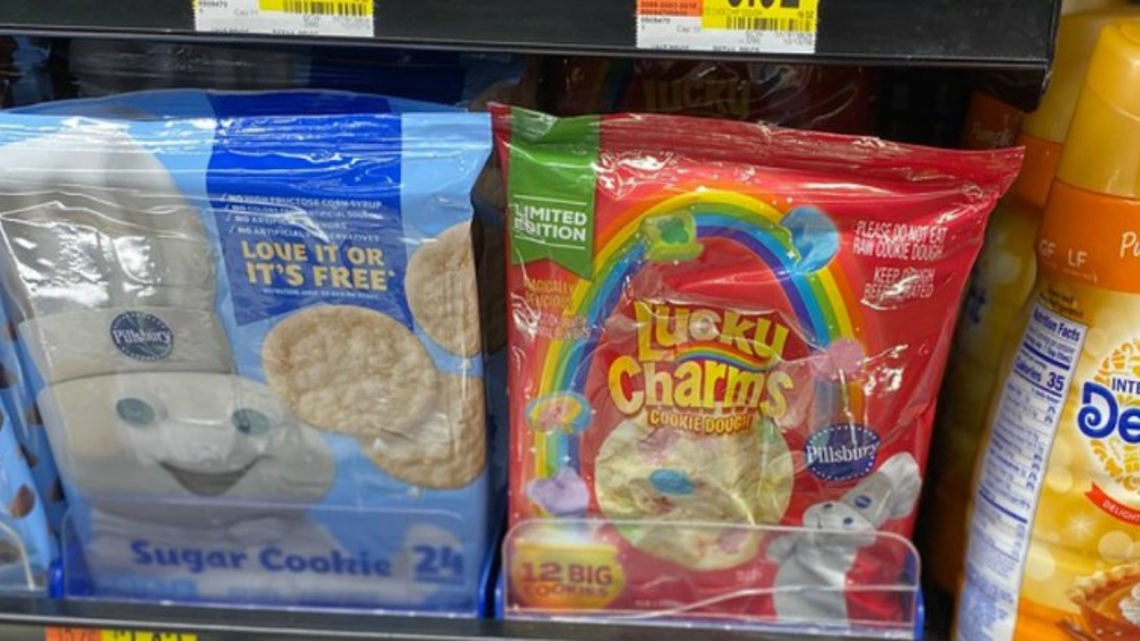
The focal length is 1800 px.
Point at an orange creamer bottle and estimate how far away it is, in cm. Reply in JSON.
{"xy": [1113, 411], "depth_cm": 61.7}
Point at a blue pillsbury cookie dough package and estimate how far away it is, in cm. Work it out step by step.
Location: (247, 337)
Edge pixels: (79, 102), (442, 613)
Apparent size = √((442 − 79)² + (613 − 102)²) = 627 px
Actual size ≈ 21.4 cm
Distance from the camera = focal length × actual size / apparent size = 1800 × 21.4 / 627 = 61.4 cm
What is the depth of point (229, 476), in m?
0.639
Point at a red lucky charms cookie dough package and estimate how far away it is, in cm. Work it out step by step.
Location: (724, 362)
Edge pixels: (666, 617), (780, 129)
Apparent size = √((780 − 666)² + (617 − 129)²) = 501 px
Actual size ≈ 17.1 cm
Distance from the camera = focal length × actual size / apparent size = 1800 × 17.1 / 501 = 61.4 cm
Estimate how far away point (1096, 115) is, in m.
0.595
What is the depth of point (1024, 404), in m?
0.639
